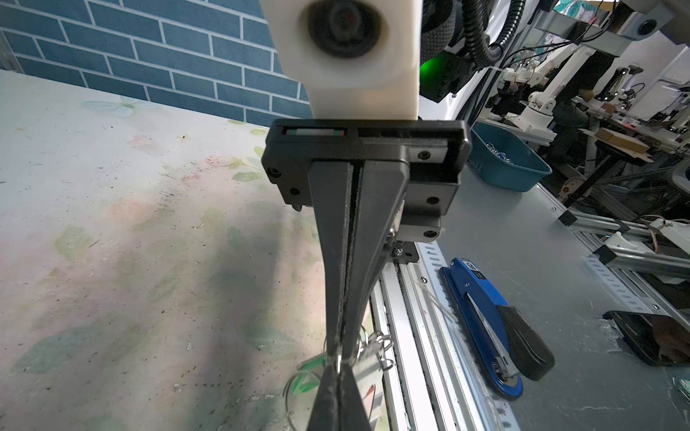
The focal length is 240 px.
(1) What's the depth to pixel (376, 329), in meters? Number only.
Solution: 0.282
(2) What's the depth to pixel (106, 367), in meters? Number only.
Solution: 0.197
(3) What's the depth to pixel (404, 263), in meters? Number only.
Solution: 0.358
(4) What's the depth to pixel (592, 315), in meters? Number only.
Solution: 0.378
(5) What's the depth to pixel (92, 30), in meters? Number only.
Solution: 0.478
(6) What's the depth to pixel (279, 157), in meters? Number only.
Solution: 0.111
